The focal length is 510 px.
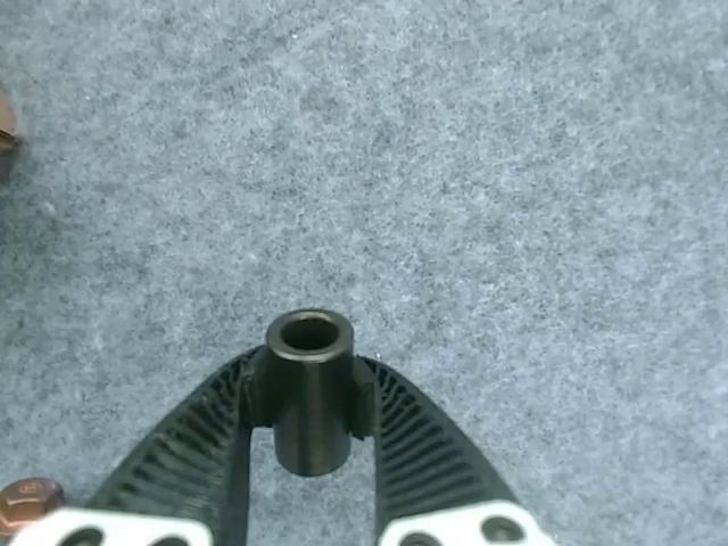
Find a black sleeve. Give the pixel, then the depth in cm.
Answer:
(309, 427), 11.1 cm

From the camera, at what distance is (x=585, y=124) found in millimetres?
142

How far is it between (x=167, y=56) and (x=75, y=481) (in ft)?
0.41

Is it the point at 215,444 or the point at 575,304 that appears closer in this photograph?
the point at 215,444

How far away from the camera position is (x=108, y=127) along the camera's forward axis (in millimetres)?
152

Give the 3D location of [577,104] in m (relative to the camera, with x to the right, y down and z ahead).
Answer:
(0.057, -0.047, 0.142)

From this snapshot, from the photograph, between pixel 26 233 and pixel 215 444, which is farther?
pixel 26 233

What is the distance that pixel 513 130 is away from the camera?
5.63 inches

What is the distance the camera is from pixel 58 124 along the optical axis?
0.15 m

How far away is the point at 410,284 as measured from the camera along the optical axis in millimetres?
142

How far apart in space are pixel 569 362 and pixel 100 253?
135mm

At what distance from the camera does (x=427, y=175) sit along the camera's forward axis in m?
0.14

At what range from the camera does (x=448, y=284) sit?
14.2cm

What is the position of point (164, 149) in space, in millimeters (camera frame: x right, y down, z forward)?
(-60, -36, 150)

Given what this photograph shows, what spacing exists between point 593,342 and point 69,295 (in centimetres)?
14.7

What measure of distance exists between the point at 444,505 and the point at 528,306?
0.236 feet

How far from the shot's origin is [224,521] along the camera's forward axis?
7.9 cm
